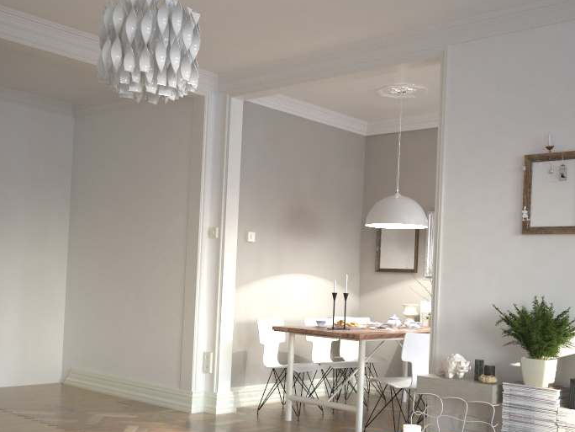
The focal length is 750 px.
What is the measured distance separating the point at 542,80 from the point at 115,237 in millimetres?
4073

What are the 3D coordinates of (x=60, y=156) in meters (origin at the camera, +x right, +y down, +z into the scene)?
(-2.27, -0.59, 7.42)

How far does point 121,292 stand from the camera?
6794mm

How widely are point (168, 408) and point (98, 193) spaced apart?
88.4 inches

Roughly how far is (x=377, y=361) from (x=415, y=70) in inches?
107

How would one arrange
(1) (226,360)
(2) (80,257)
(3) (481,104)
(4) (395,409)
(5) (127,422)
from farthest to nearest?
(2) (80,257) → (4) (395,409) → (1) (226,360) → (5) (127,422) → (3) (481,104)

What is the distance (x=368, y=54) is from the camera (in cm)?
529

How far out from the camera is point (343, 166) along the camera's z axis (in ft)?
25.1

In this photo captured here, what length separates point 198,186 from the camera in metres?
6.20

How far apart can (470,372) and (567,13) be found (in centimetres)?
218

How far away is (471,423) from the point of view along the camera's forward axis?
177 inches

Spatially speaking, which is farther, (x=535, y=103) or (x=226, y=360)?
(x=226, y=360)

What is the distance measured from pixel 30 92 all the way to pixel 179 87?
196 inches

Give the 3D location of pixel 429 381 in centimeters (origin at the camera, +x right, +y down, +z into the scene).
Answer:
(85, 98, 441)

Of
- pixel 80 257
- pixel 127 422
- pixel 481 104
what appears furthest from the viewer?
pixel 80 257

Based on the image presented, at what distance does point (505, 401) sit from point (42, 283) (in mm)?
4769

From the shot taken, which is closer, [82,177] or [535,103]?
[535,103]

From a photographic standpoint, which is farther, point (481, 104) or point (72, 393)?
point (72, 393)

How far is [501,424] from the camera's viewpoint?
4.41 meters

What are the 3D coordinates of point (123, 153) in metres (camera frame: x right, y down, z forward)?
(-1.53, -0.58, 6.96)

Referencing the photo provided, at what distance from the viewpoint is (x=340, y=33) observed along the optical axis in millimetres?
5114

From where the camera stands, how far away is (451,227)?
15.6ft

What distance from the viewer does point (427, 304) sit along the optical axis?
711cm
